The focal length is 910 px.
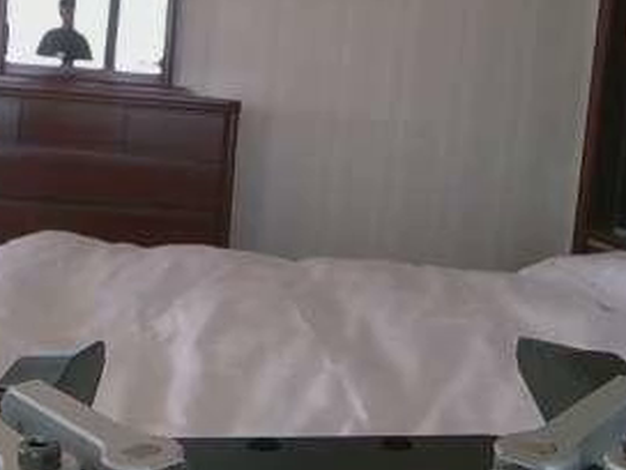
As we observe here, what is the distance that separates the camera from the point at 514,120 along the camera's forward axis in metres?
3.934

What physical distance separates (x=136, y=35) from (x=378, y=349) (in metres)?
2.637

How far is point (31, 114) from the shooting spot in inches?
120.84

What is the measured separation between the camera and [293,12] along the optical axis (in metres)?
3.670

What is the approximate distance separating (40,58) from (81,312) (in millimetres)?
2458

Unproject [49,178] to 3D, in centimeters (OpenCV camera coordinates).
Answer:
(-91.7, -19.7, 311.3)

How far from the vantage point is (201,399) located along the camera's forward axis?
37.37 inches

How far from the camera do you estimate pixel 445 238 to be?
156.12 inches

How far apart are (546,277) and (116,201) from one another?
1769 millimetres

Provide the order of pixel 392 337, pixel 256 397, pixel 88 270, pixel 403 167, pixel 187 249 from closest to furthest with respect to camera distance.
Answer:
pixel 256 397 → pixel 392 337 → pixel 88 270 → pixel 187 249 → pixel 403 167

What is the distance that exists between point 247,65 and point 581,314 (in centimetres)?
246.8

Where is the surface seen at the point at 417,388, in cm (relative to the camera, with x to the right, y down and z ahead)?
(11.9, 17.4, 107.4)

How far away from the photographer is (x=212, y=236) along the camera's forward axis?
3.270m

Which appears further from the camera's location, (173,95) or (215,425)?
(173,95)

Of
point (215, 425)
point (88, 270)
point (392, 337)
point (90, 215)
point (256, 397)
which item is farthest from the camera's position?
point (90, 215)

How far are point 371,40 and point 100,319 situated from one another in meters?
2.714

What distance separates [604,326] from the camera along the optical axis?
4.570 feet

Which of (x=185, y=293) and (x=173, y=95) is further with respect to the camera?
(x=173, y=95)

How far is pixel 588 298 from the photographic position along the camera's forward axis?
1.614m

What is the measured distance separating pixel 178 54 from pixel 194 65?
80 millimetres

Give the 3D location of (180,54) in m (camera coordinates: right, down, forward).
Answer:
(-0.536, -0.732, 3.610)

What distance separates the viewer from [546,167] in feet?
13.116

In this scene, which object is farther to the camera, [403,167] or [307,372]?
[403,167]
